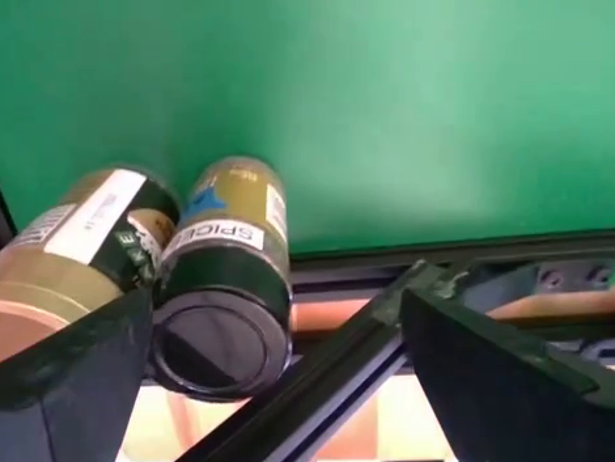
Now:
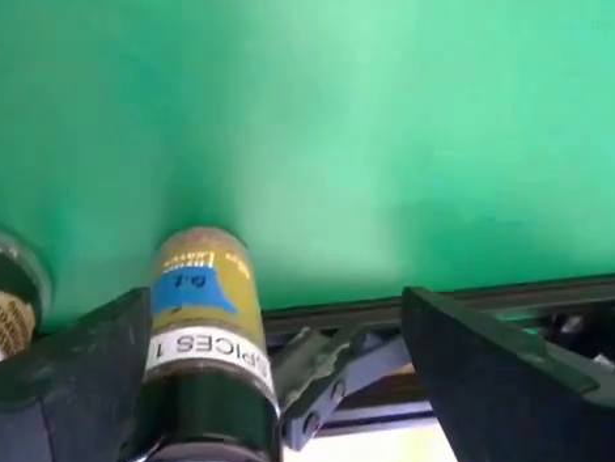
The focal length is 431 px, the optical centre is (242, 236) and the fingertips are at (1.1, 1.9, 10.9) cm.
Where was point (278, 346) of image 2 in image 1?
[391, 276]
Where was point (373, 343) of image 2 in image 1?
[486, 275]
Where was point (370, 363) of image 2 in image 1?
[487, 291]
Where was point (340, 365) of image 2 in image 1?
[460, 290]
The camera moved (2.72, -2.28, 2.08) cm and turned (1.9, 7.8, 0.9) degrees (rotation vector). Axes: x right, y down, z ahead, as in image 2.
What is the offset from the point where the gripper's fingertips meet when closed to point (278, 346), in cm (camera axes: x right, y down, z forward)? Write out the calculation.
Match in image 1: (391, 276)
Lens distortion: small
Corrected for the turn = (391, 276) rotated by (-1.9, -7.8, -0.9) degrees = (329, 287)
Disparity in y = 287 - 346 = -59 px
Pixels from centre = 287 - 236 = 51 px
Depth = (focal length * move down - pixels from centre * move ahead) / disparity = (431 * (-2.28) - 51 * 2.08) / (-59) = (-982.68 - 106.08) / (-59) = -1088.76 / (-59) = 18.5 cm
Right of the camera = (x - centre x) * depth / focal length = (278 - 242) * 18.5 / 431 = 1.5 cm
Down from the camera = (y - centre y) * depth / focal length = (346 - 236) * 18.5 / 431 = 4.7 cm
From the fingertips = (right, down, depth) - fingertips = (1.5, 4.7, 18.5) - (1.1, 1.9, 10.9) = (0.4, 2.8, 7.6) cm
Between the fingers? no
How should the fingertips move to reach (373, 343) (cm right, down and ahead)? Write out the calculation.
Match in image 1: (486, 275)
Lens distortion: small
Corrected for the turn = (486, 275) rotated by (-1.9, -7.8, -0.9) degrees = (415, 283)
Disparity in y = 283 - 343 = -60 px
Pixels from centre = 283 - 236 = 47 px
Depth = (focal length * move down - pixels from centre * move ahead) / disparity = (431 * (-2.28) - 47 * 2.08) / (-60) = (-982.68 - 97.76) / (-60) = -1080.44 / (-60) = 18.0 cm
Right of the camera = (x - centre x) * depth / focal length = (373 - 242) * 18.0 / 431 = 5.5 cm
Down from the camera = (y - centre y) * depth / focal length = (343 - 236) * 18.0 / 431 = 4.5 cm
From the fingertips = (right, down, depth) - fingertips = (5.5, 4.5, 18.0) - (1.1, 1.9, 10.9) = (4.4, 2.6, 7.1) cm
Between the fingers? no
